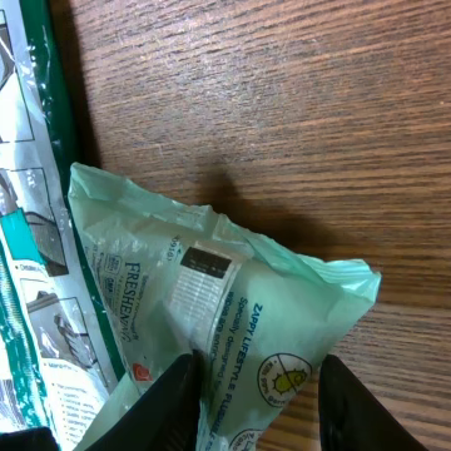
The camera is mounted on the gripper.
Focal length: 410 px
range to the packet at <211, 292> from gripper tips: 24mm.
